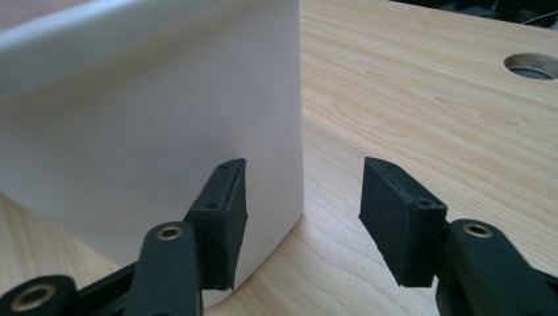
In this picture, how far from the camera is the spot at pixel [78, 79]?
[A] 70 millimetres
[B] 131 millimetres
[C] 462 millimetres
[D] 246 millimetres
A
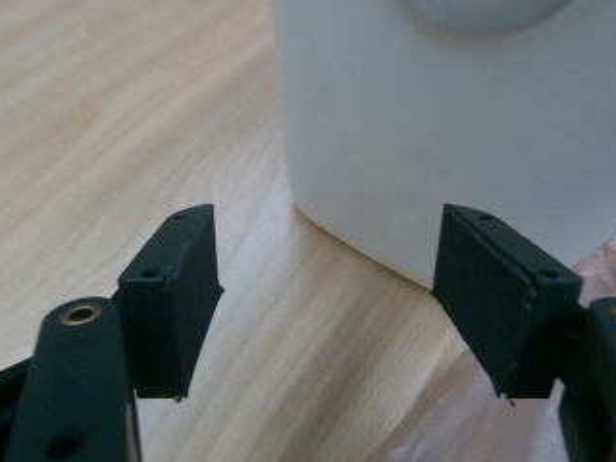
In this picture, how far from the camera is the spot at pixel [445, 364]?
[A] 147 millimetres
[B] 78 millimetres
A
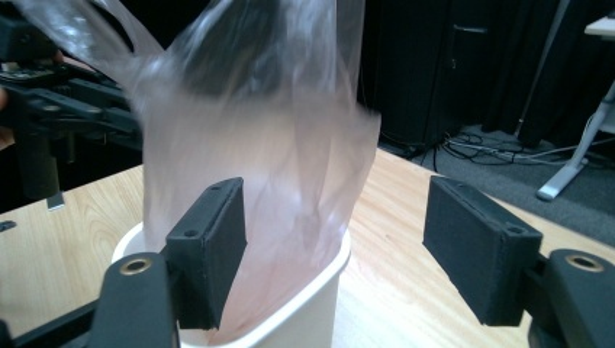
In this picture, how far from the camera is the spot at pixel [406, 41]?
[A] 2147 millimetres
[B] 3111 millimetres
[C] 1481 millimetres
C
